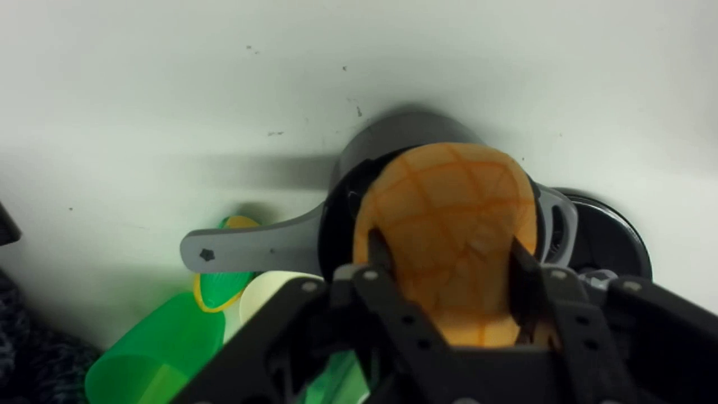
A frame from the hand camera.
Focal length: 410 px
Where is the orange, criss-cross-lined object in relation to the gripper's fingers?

It is held between the gripper's black fingers.

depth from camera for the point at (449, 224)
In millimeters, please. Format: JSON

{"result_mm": 147}

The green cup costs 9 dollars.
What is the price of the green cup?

9 dollars

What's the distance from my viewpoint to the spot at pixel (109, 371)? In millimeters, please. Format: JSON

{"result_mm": 276}

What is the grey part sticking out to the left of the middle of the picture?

A handle.

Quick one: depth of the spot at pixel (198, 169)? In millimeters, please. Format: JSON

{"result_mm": 287}

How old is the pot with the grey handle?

Can't tell from the photo.

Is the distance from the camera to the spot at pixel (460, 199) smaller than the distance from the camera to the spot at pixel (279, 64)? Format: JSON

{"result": true}

